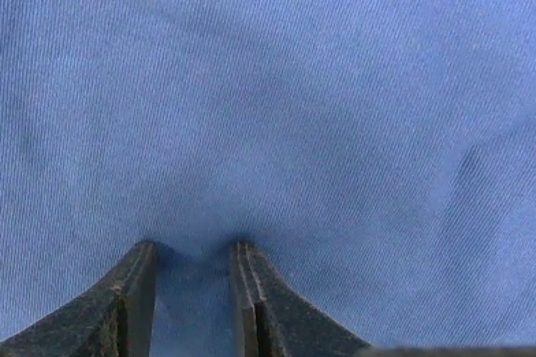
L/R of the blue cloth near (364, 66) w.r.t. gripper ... right
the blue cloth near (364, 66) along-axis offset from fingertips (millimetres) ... 14
